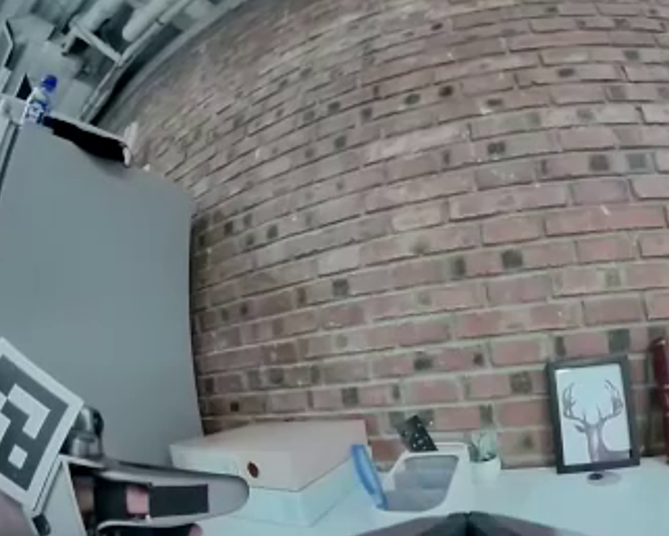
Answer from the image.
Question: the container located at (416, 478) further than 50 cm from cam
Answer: No.

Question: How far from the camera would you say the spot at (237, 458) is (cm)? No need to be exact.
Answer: 47 cm.

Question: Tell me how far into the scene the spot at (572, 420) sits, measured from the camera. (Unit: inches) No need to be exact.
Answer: 15 in.

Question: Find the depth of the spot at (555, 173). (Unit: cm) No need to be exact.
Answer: 52 cm.

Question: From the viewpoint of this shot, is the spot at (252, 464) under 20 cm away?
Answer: No.

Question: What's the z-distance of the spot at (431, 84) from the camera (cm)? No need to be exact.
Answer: 72 cm.

